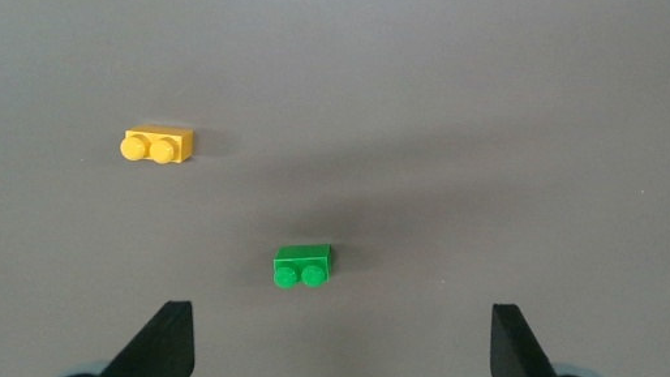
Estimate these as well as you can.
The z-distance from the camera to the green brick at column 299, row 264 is 58.7 centimeters.
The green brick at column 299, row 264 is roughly 6.4 centimeters across.
